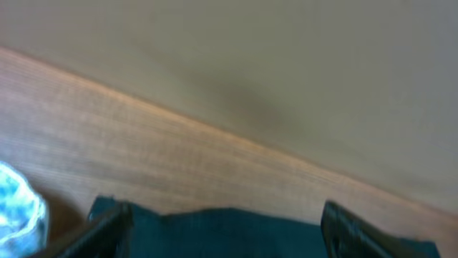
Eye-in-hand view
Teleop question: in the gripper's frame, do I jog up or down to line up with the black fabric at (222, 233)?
Down.
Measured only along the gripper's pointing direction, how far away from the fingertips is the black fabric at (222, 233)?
Approx. 10.7 cm.
